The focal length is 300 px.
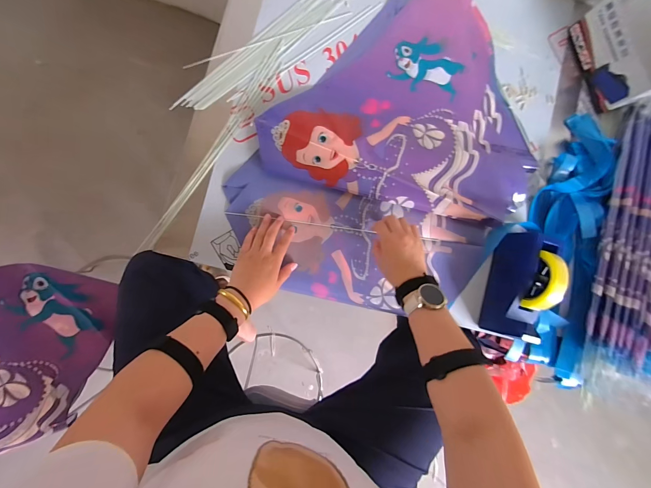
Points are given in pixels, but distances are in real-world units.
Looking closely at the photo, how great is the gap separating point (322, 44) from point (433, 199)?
1.291 ft

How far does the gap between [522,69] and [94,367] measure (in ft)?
3.529

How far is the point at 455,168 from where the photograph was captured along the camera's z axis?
2.008 ft

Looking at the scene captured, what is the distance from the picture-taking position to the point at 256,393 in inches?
23.02

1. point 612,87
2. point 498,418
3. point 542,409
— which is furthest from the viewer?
point 542,409

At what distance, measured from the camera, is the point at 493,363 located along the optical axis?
1.023 meters

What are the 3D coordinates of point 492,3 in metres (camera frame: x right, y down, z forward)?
(0.379, -0.549, 0.676)

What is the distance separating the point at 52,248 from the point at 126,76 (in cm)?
62.1

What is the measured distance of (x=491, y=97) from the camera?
0.659 metres

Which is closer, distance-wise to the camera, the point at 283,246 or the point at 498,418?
the point at 498,418

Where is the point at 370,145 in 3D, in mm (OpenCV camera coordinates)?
(87, -194, 584)

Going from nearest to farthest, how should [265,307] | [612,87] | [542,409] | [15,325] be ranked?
1. [15,325]
2. [612,87]
3. [265,307]
4. [542,409]

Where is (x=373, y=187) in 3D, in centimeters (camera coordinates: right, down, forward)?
(9.3, -10.9, 57.6)

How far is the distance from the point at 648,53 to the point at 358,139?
0.640 meters

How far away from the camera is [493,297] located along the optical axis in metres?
0.610

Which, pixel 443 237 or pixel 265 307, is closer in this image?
pixel 443 237

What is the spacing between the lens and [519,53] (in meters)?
0.672

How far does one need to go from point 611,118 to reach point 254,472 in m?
0.983

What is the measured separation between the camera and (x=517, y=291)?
56.6 cm

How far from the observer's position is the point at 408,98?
634 millimetres

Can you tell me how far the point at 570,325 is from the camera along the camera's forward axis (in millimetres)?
647

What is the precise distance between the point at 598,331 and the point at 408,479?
18.74 inches

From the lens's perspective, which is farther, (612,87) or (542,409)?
(542,409)
